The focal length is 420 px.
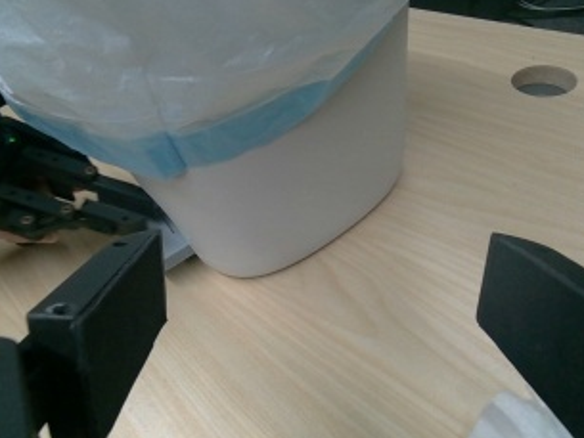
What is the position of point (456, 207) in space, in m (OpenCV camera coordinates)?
(0.113, -0.008, 0.290)

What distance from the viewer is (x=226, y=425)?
222mm

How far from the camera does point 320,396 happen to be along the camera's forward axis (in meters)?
0.223

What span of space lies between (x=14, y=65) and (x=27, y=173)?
0.141 m

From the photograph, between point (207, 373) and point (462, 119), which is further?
point (462, 119)

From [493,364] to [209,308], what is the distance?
0.556 feet

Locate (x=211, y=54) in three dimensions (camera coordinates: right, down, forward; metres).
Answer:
(-0.028, -0.057, 0.144)

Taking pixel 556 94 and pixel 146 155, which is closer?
pixel 146 155

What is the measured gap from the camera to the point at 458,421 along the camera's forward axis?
0.202m

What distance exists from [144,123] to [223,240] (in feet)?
0.338

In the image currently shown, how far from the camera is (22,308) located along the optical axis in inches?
12.00

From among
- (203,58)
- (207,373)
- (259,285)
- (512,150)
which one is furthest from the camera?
(512,150)

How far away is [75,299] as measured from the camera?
66 millimetres

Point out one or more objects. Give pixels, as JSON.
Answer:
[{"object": "blue band", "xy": [192, 148]}]

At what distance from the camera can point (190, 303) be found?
27.9 cm

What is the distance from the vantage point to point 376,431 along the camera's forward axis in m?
0.206

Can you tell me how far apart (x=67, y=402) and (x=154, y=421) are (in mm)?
190

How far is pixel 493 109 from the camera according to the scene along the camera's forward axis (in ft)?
1.152
